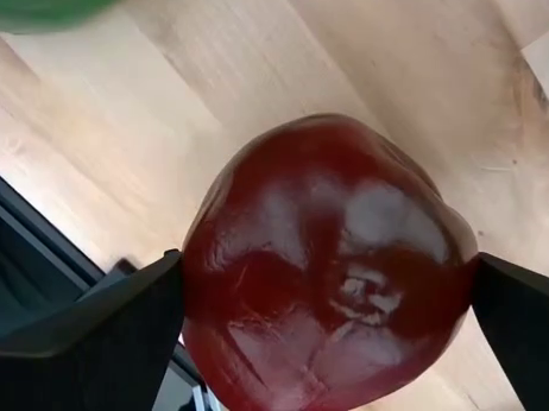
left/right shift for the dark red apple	Left by 0.4 cm.
